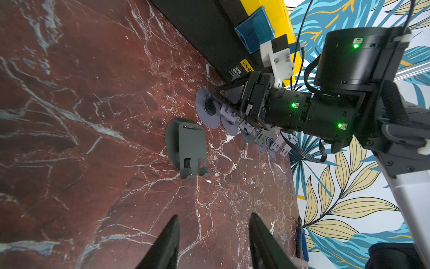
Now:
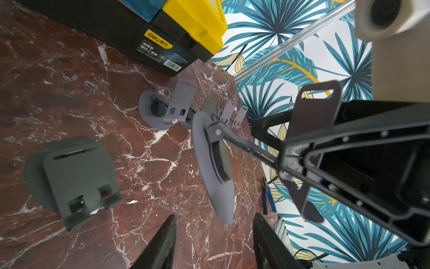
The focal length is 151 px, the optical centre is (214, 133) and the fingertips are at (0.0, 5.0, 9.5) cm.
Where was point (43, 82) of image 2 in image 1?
[180, 78]
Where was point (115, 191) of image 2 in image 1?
[205, 165]
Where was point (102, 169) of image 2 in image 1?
[201, 146]
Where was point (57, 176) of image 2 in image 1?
[182, 138]
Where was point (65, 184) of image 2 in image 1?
[185, 146]
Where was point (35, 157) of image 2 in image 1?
[170, 123]
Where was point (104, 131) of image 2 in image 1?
[201, 121]
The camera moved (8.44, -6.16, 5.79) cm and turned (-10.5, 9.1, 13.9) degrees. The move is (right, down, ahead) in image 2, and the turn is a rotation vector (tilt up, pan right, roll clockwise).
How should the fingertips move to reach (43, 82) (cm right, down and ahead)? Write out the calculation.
Same point in image 1: (180, 78)
Lens distortion: small
Without the rotation = (180, 78) rotated by (10.5, -9.1, -13.9) degrees = (131, 55)
Shift in x = 131 - 43 = 88 px
Pixels from centre = 131 - 214 = -83 px
Depth = (focal length * move right - pixels from centre * move ahead) / shift = (151 * 8.44 - (-83) * 5.79) / 88 = (1274.44 - (-480.57)) / 88 = 1755.01 / 88 = 19.9 cm
Right of the camera ~ -22.7 cm
Down from the camera ~ -6.4 cm
Offset = (right, down, depth) - fingertips = (-22.7, -6.4, 19.9) - (0.0, 5.0, 9.5) = (-22.7, -11.4, 10.4) cm
Between the fingers? no
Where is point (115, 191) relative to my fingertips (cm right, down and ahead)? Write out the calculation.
Same point in image 1: (205, 165)
Lens distortion: small
Without the rotation = (205, 165) rotated by (10.5, -9.1, -13.9) degrees = (186, 142)
Shift in x = 186 - 115 = 71 px
Pixels from centre = 186 - 214 = -28 px
Depth = (focal length * move right - pixels from centre * move ahead) / shift = (151 * 8.44 - (-28) * 5.79) / 71 = (1274.44 - (-162.12)) / 71 = 1436.56 / 71 = 20.2 cm
Right of the camera ~ -13.3 cm
Down from the camera ~ 7.2 cm
Offset = (right, down, depth) - fingertips = (-13.3, 7.2, 20.2) - (0.0, 5.0, 9.5) = (-13.3, 2.2, 10.7) cm
Between the fingers? no
